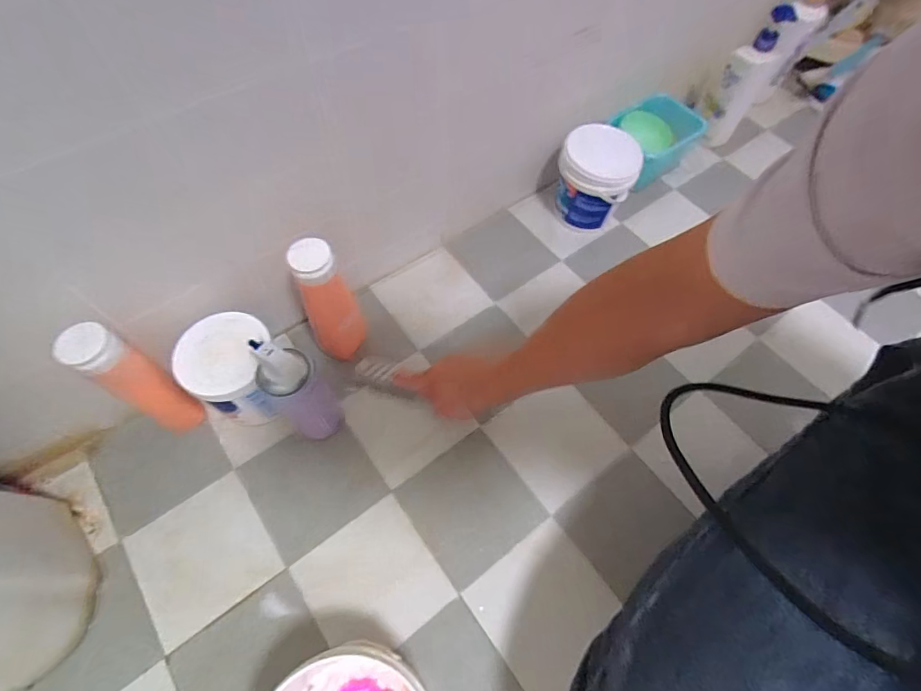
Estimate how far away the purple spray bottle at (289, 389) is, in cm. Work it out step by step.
Edge pixels: (255, 338), (323, 439)
Actual size ≈ 15.0 cm
Apparent size = √((323 - 255)² + (439 - 338)²) = 122 px
Focal length ≈ 460 px
Depth = focal length × actual size / apparent size = 460 × 15.0 / 122 = 56.6 cm
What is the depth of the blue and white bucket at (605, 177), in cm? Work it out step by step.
Edge pixels: (597, 123), (597, 230)
Actual size ≈ 18.5 cm
Apparent size = 230 - 123 = 107 px
Depth = focal length × actual size / apparent size = 460 × 18.5 / 107 = 79.5 cm
